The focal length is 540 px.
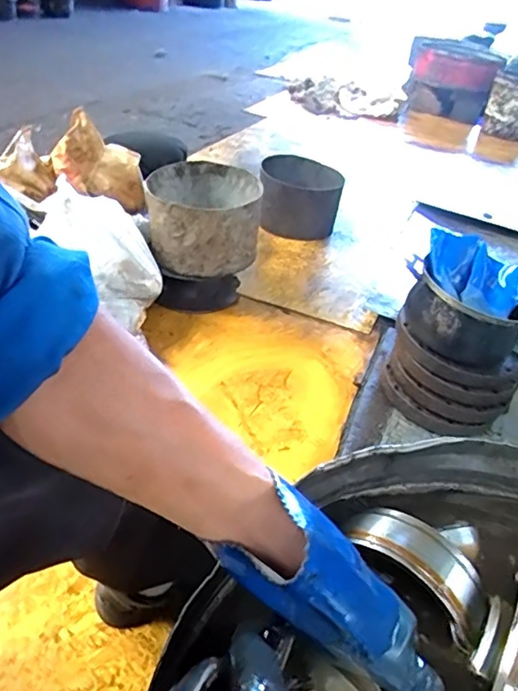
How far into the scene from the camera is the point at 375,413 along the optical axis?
3.715 feet

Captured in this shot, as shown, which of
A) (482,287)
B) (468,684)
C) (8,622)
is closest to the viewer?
(468,684)

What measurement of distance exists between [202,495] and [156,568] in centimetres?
39.4

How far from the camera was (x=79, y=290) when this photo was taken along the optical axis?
33.0 cm

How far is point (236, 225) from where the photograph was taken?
1.28 meters

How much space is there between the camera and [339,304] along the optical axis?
1514mm

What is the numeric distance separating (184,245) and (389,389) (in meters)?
0.58

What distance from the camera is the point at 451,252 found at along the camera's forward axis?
1.09 meters

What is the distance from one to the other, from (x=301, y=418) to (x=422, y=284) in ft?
1.23

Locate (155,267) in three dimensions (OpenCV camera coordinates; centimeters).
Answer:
(-25.3, -18.9, 131.8)

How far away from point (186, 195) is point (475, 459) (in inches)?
42.83

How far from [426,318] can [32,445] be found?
854 millimetres

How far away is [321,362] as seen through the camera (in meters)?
1.31

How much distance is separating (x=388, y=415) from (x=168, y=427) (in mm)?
875

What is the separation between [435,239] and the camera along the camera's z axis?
1.09 meters

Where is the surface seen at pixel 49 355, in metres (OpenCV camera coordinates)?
(-0.120, 0.006, 0.310)

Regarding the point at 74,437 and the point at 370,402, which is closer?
the point at 74,437

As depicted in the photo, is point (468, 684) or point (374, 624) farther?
point (468, 684)

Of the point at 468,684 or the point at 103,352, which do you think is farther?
the point at 468,684

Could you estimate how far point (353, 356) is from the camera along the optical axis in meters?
1.34

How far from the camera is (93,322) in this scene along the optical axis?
1.103ft

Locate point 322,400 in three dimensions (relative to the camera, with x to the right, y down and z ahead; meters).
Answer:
(0.140, 0.122, 1.193)

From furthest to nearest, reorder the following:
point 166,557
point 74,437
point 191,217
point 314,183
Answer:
point 314,183 → point 191,217 → point 166,557 → point 74,437
